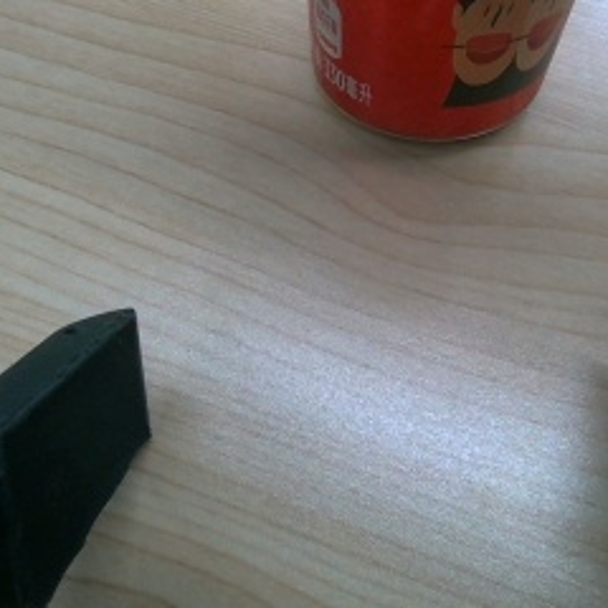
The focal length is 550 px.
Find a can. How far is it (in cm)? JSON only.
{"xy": [434, 64], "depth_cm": 10.7}
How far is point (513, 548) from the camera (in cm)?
9.1
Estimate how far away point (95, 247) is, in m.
0.117
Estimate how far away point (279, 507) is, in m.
0.093
